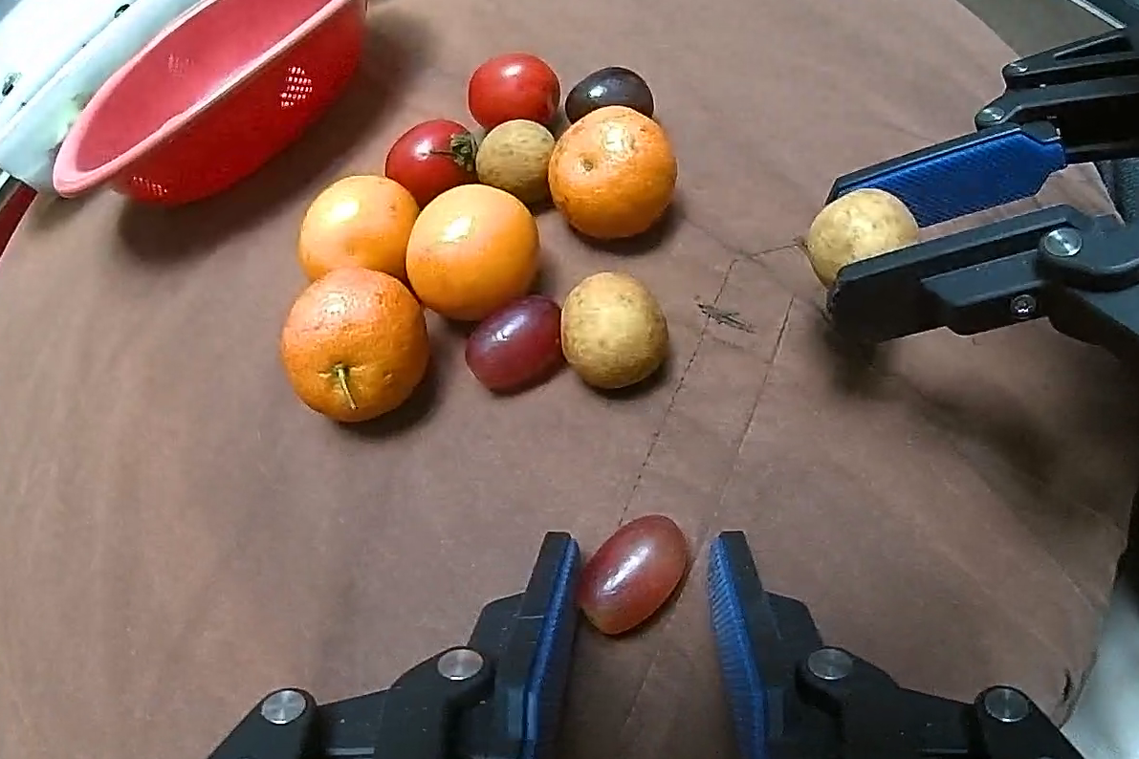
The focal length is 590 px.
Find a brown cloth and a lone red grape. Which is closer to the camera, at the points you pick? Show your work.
Brown cloth: pixel (184, 553), depth ≈ 15.3 cm
Lone red grape: pixel (633, 587), depth ≈ 13.0 cm
Depths: 13.0 < 15.3
Closer: lone red grape
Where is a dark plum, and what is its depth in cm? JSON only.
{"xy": [609, 92], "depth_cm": 19.4}
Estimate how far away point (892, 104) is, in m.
0.239
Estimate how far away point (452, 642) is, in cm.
14.1
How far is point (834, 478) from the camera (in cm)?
16.0
